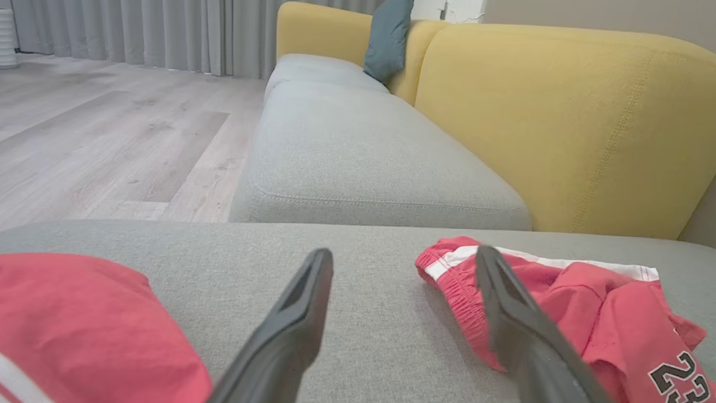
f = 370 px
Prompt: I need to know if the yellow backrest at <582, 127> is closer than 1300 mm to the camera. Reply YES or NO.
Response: YES

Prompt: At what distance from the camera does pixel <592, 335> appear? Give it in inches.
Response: The depth is 8.4 in.

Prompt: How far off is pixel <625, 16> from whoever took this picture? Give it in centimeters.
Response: I'd estimate 92.0 cm.

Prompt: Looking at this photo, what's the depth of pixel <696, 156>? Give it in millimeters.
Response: Its depth is about 596 mm.

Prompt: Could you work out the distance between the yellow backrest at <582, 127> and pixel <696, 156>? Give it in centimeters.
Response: Roughly 21.7 cm.

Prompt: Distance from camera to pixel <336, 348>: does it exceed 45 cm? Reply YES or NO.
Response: NO

